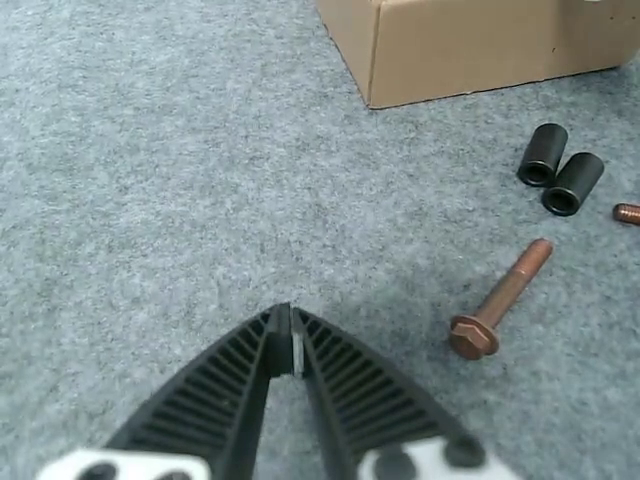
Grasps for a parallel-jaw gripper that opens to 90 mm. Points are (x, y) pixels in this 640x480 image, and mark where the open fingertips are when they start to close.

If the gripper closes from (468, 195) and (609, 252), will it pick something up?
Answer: No

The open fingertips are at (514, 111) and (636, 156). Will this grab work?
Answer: No

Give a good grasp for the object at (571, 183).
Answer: [[500, 150], [612, 202]]

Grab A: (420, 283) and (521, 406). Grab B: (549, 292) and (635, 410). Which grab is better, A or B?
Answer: A

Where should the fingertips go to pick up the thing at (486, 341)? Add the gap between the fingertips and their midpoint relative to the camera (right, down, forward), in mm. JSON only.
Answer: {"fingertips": [[406, 301], [536, 384]], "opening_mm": 61, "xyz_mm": [64, 43, 193]}

